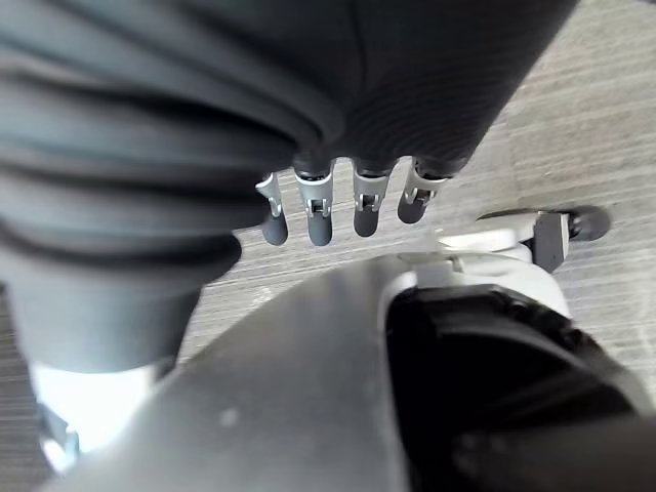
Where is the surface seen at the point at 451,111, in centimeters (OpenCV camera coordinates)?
(2.9, -3.2, 6.8)

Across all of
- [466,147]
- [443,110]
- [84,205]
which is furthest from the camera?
[466,147]

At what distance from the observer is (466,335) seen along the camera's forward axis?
0.076 m

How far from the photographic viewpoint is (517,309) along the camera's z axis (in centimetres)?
8.9

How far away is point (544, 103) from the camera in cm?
49.5

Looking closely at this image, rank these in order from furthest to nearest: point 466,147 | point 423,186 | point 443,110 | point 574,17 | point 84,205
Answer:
point 574,17 > point 423,186 > point 466,147 > point 443,110 > point 84,205

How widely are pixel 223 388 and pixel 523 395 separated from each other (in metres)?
0.059

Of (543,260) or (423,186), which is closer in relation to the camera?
(423,186)

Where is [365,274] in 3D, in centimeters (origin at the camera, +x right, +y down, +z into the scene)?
(1.4, 0.5, 9.3)

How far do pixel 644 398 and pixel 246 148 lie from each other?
90mm

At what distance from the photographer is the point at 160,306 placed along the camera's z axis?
0.064m

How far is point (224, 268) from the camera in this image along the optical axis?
0.065 metres

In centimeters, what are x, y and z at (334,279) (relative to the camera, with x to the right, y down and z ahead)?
(0.5, 0.6, 9.2)

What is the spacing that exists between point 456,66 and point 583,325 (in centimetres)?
64.7

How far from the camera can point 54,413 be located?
10.1cm

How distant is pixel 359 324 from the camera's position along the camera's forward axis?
0.229ft

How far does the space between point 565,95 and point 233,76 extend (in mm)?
646

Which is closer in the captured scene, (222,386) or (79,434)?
(222,386)

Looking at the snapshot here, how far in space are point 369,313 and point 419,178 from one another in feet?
0.403

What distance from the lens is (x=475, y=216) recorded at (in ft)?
1.762

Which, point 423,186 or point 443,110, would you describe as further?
point 423,186

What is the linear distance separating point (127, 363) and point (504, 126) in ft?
2.016

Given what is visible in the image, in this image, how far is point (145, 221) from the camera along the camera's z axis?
0.048 m
